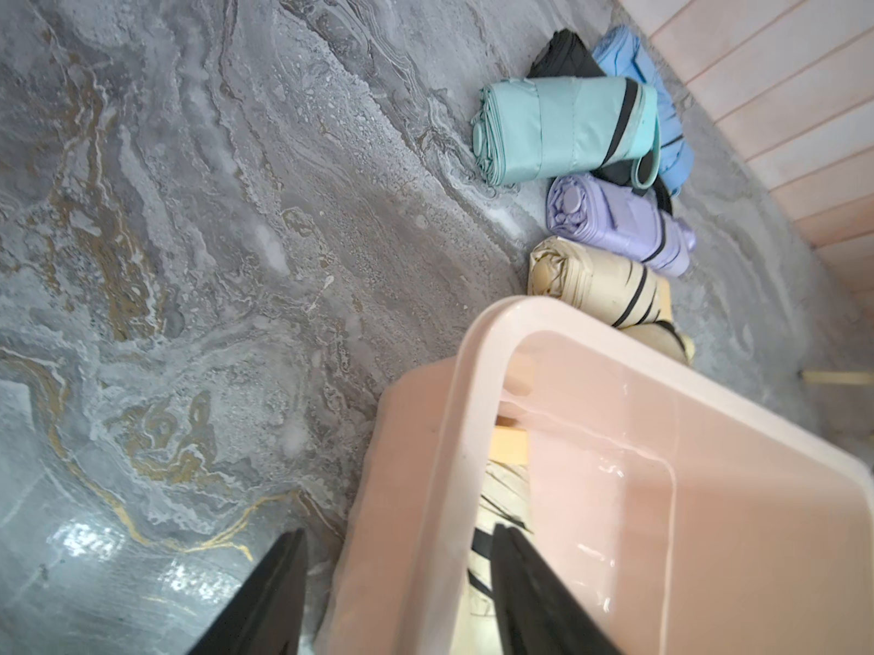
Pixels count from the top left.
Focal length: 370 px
The pale pink storage box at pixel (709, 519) sits 10.3 inches from the camera.
Relative to the gripper, the pale pink storage box is on the right.
